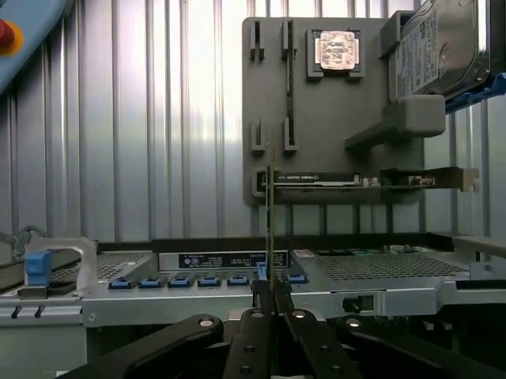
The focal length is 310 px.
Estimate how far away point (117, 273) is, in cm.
25.5
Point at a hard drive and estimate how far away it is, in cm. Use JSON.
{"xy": [441, 55], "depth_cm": 25.8}
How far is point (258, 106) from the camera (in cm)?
35.5
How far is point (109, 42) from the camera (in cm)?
35.9
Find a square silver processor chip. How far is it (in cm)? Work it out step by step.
Pixel: (337, 45)
Edge pixels: (319, 50), (357, 50)
Size in the image = 357 - 319 = 38 px
Real size ~ 4.3 cm
Distance = focal length * real size / size in the image = 310 * 4.3 / 38 = 35.1 cm
